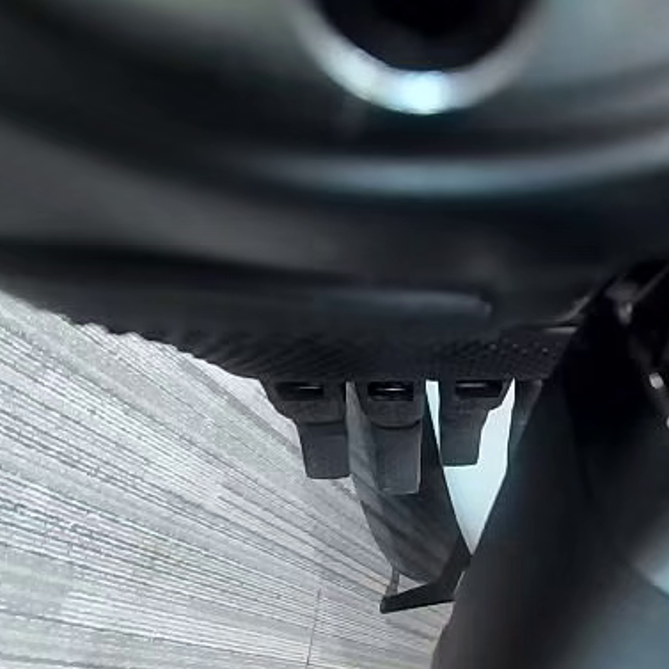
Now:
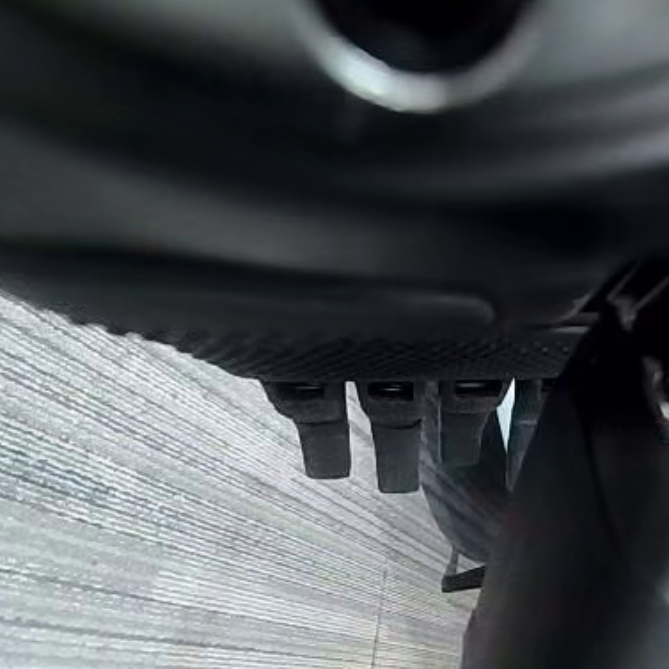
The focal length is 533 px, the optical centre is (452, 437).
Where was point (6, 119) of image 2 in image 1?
on the gripper
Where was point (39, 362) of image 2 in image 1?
out of view
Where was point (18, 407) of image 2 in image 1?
out of view
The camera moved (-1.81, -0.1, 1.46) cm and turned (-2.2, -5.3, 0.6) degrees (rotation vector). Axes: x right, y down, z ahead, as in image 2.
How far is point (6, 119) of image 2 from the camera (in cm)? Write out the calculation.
Match in image 1: it moves with the camera, so can't triangulate
Depth ≈ 4.4 cm
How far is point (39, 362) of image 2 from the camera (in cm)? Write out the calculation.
Match in image 1: out of view, so can't triangulate
Depth ≈ 29.4 cm
